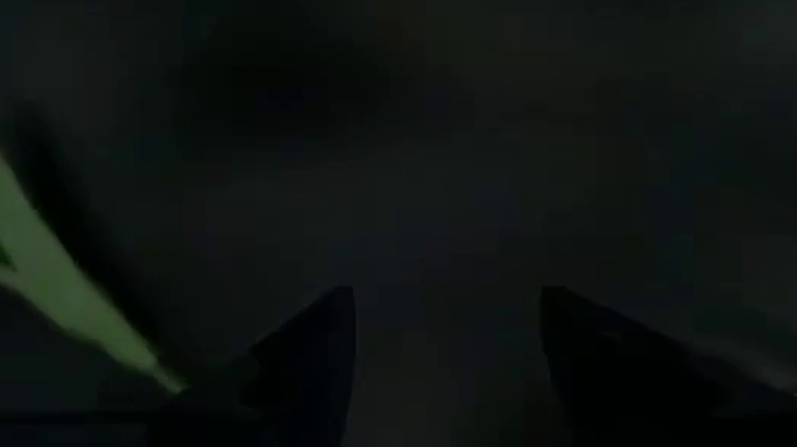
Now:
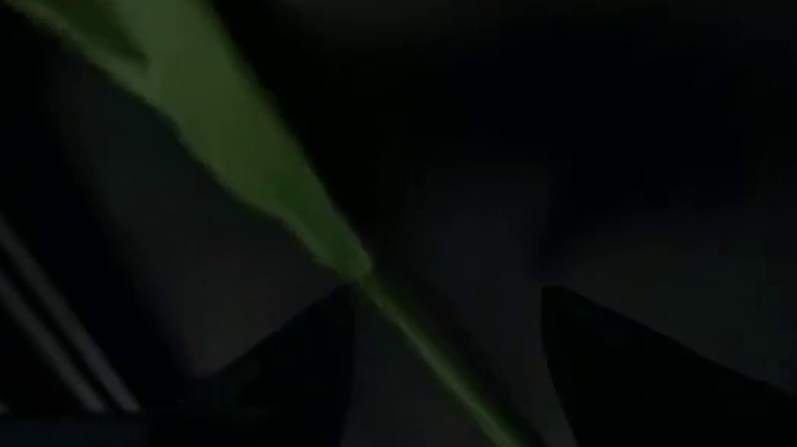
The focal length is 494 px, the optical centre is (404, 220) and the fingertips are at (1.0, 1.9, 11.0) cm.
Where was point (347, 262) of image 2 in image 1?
[142, 360]
